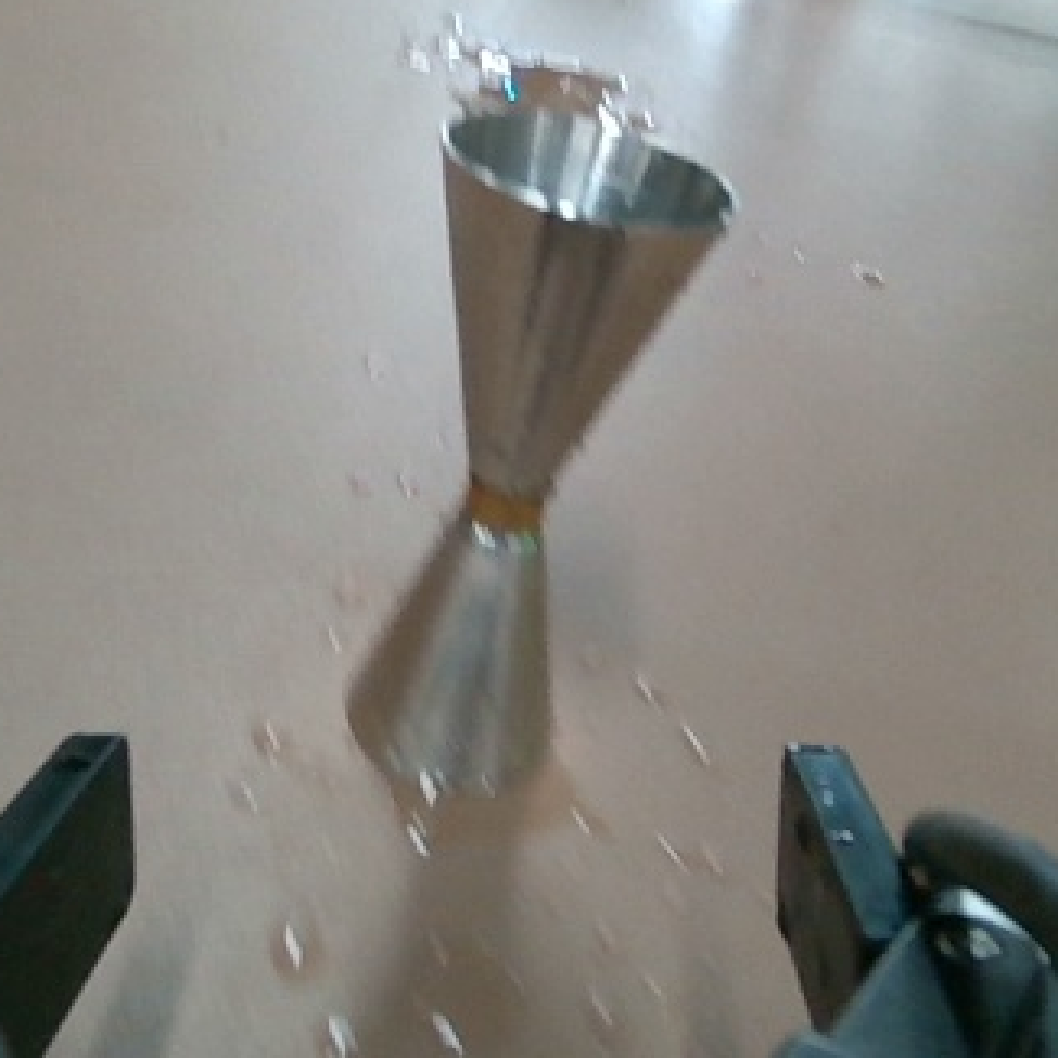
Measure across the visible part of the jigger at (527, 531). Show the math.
Physical size ≈ 12.5 cm
Edge pixels: (484, 792), (597, 118)
Size in pixels = √((597 − 484)² + (792 − 118)²) = 683 px
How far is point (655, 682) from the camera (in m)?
0.272
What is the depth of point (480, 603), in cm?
22.6
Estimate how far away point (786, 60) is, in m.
0.862
